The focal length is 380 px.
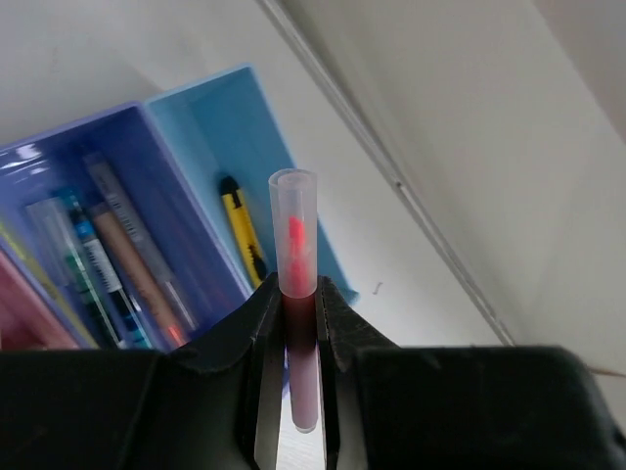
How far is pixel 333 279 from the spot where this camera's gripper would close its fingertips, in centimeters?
12.0

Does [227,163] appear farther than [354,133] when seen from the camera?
No

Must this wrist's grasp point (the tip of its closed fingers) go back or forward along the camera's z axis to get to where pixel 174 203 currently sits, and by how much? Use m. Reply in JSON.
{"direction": "forward", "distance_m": 0.044}

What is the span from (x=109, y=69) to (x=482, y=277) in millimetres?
585

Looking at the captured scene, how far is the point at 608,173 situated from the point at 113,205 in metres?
0.431

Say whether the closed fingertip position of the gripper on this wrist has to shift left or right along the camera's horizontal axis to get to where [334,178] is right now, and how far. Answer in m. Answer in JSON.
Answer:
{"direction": "right", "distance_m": 0.024}

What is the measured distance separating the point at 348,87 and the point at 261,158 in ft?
0.689

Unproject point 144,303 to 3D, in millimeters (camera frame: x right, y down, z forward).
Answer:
(-101, 37, 224)

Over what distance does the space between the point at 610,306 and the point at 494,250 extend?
192 millimetres

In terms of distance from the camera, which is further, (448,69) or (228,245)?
(448,69)

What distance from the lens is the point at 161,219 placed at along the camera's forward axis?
0.207m

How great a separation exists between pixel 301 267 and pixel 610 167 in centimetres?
38.7

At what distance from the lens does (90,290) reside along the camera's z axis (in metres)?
0.199

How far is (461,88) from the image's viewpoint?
0.360 meters

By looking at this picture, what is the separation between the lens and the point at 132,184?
0.201m

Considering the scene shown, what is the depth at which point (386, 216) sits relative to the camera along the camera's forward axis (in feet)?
1.464

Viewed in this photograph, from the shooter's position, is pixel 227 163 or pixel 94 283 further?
pixel 227 163

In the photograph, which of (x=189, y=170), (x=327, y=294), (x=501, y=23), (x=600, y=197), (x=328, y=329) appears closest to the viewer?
(x=328, y=329)

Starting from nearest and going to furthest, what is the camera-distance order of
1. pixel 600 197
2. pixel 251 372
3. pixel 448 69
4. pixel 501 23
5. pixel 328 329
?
pixel 251 372 → pixel 328 329 → pixel 501 23 → pixel 448 69 → pixel 600 197

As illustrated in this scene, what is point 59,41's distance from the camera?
0.208 metres

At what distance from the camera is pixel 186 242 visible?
20.8cm

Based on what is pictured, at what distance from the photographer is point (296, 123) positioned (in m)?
0.345

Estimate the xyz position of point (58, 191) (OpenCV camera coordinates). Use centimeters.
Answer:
(-13.3, -2.5, 19.5)

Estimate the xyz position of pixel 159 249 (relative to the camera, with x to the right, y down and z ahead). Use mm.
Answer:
(-91, 5, 224)

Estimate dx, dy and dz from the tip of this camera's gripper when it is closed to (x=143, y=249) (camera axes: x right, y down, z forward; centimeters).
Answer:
(-9.3, -1.1, 7.0)

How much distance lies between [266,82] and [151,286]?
195mm

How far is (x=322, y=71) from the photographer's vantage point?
1.258ft
